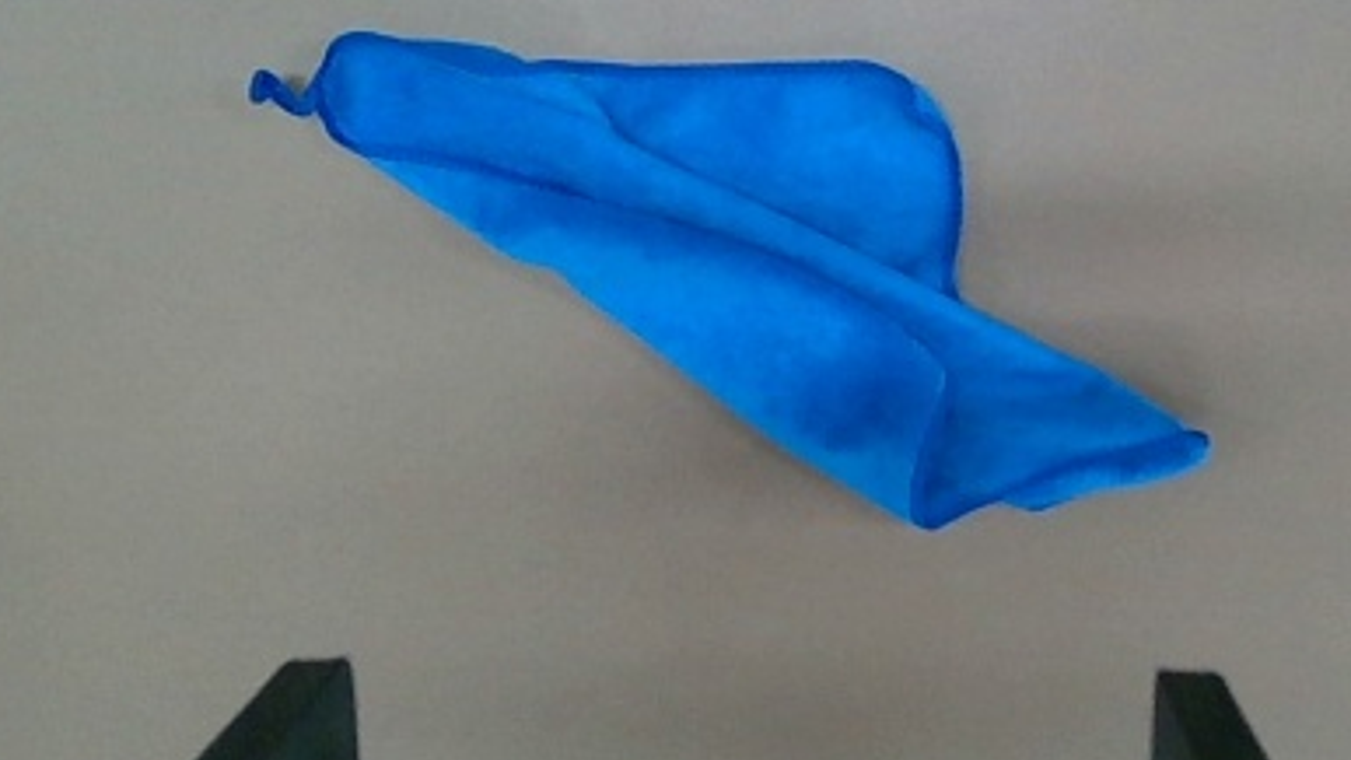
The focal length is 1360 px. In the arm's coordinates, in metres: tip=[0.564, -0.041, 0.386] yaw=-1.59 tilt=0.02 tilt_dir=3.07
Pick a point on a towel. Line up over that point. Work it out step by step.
Towel: pixel (757, 215)
Going straight down, the gripper lands at: (820, 223)
Error right in the image: about -0.025 m
Error up in the image: about 0.005 m
Image right, in the arm's axes = (cos(yaw), sin(yaw)) = (cos(-1.59), sin(-1.59)) = (-0.019, -1.000)
Image up, in the arm's axes = (-sin(yaw), cos(yaw)) = (1.000, -0.019)
Move = error right * image right + error up * image up = -0.025 * (-0.019, -1.000) + 0.005 * (1.000, -0.019) = (0.005, 0.025) m
Goal = tip + move = (0.564, -0.041) + (0.005, 0.025) = (0.569, -0.016) m
Length of the move = sqrt(0.005^2 + 0.025^2) = 0.025 m
Already lined up (within 0.02 m)? 0.025 >= 0.02, so no
